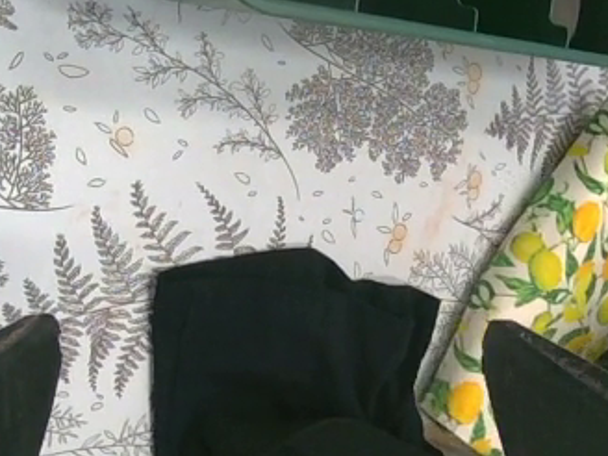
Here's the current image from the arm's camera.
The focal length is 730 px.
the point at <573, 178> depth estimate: 0.435 m
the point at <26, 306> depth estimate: 0.276 m
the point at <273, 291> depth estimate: 0.332 m
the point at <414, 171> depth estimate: 0.384 m
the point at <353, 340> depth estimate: 0.353 m
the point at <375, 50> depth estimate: 0.353 m
